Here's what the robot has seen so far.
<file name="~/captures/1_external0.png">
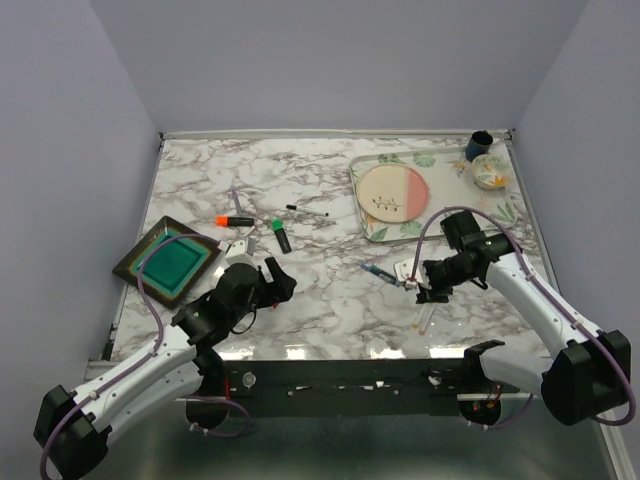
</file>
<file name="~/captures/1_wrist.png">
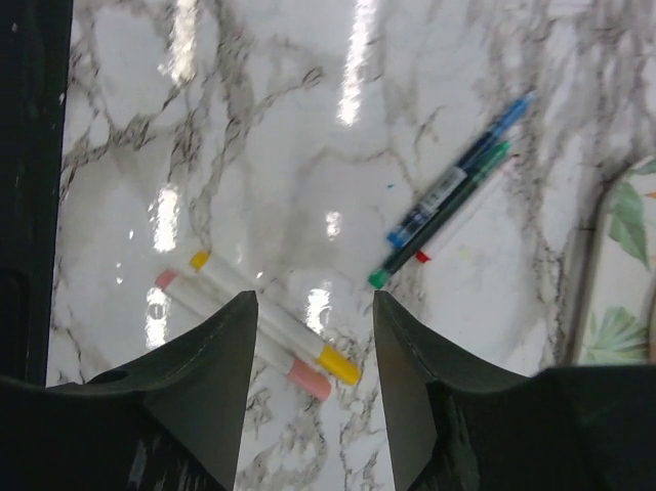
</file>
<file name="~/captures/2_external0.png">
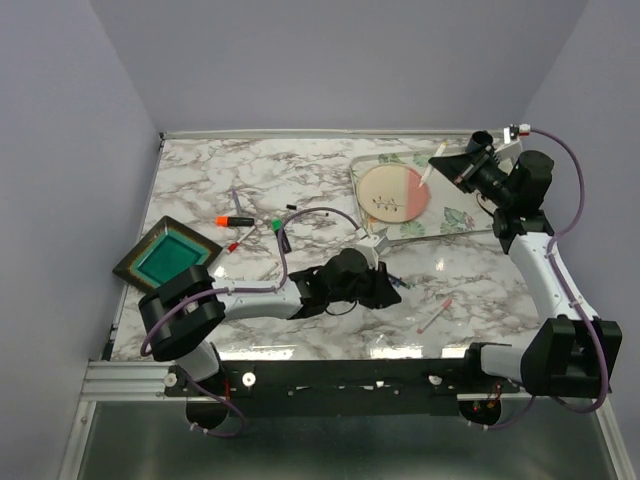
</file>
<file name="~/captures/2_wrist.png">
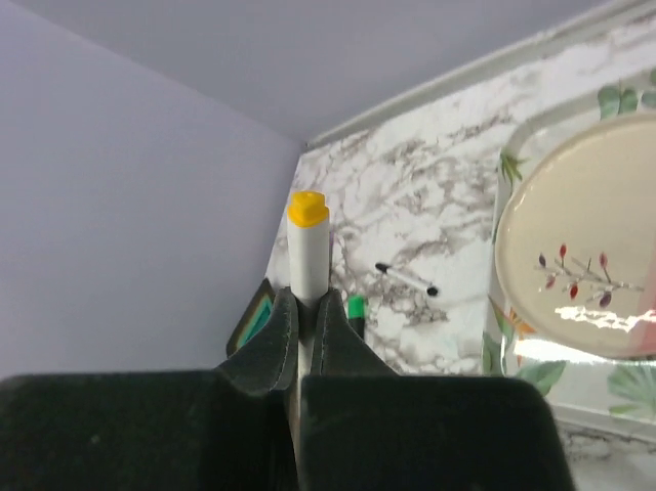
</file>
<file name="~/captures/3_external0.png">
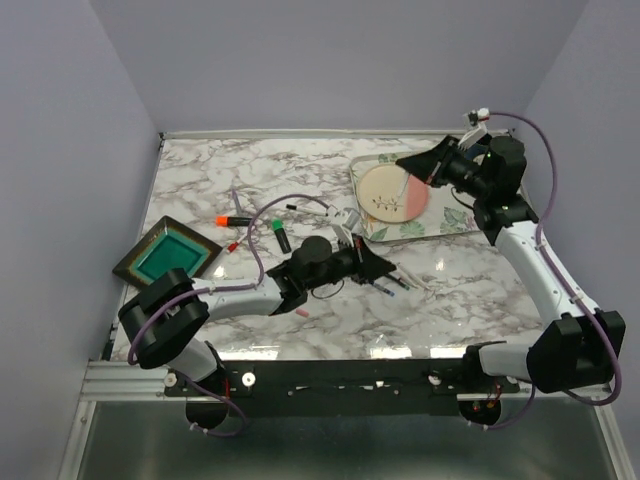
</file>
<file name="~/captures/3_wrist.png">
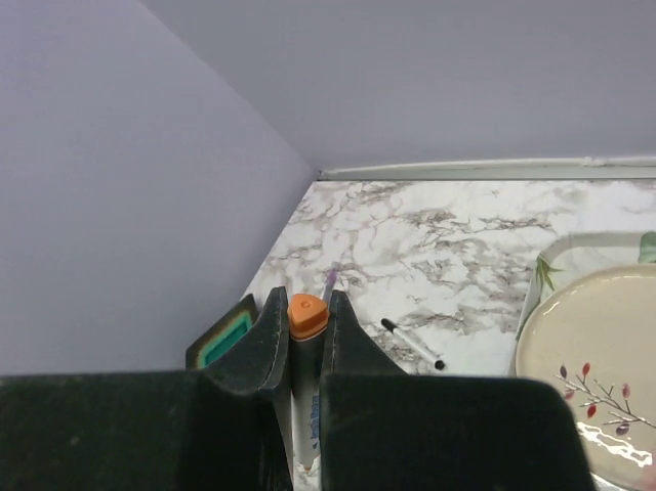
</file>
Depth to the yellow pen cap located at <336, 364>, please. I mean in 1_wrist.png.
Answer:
The yellow pen cap located at <336, 364> sits about 24.4 cm away.
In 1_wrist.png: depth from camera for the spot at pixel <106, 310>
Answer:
About 22.8 cm from the camera.
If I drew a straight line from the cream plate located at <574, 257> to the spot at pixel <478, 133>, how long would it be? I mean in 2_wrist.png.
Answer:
I get 22.8 cm.
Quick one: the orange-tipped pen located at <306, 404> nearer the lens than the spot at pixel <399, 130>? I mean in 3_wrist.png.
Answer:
yes
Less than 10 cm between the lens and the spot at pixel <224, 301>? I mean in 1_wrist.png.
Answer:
no
